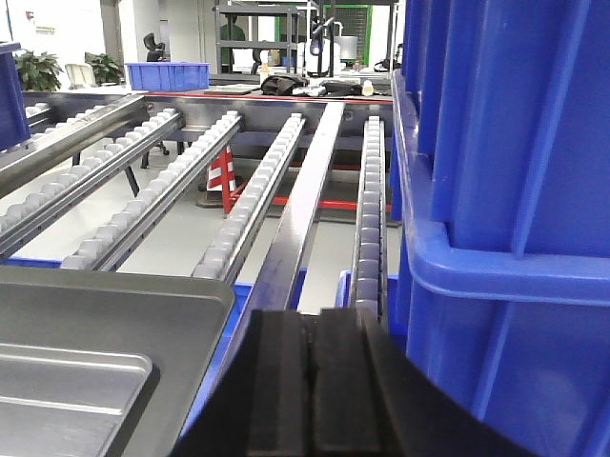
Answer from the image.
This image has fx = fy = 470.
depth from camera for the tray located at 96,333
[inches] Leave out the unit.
15.3
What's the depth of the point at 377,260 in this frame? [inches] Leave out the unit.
21.5
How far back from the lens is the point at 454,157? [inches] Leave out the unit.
9.1
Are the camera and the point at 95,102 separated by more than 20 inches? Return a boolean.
True
